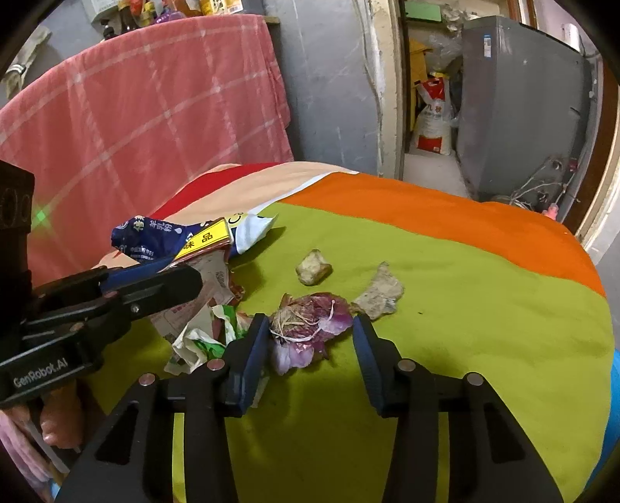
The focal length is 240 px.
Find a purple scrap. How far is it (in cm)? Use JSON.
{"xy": [306, 325], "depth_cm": 11.0}
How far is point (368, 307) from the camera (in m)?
0.126
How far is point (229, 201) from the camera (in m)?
0.209
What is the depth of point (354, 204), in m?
0.183
